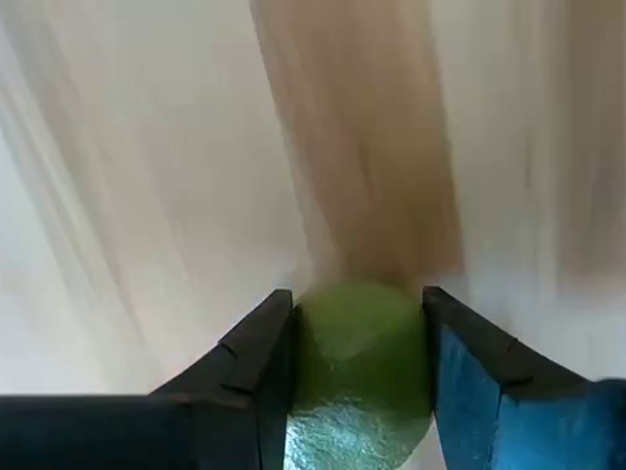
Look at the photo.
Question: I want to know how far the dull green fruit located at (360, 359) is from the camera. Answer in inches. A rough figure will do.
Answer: About 3 inches.

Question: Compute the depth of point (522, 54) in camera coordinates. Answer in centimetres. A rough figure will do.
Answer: Close to 9 centimetres.

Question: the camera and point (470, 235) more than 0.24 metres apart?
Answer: nope

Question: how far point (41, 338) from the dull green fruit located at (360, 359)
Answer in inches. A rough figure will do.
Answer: I'd say 5 inches.

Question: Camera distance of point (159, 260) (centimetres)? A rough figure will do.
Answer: Roughly 13 centimetres from the viewpoint.

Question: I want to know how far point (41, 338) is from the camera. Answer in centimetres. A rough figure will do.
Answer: That's 15 centimetres.

